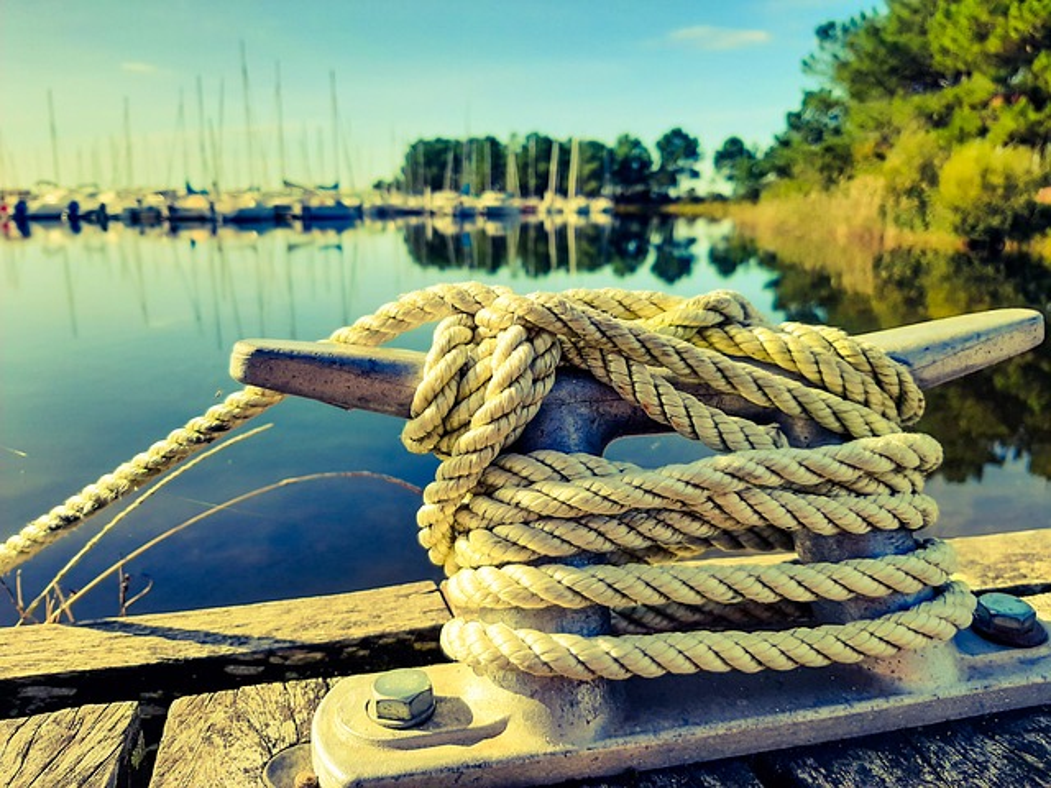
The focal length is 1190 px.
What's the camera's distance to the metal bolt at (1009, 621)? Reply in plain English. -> I'd estimate 48.1 centimeters.
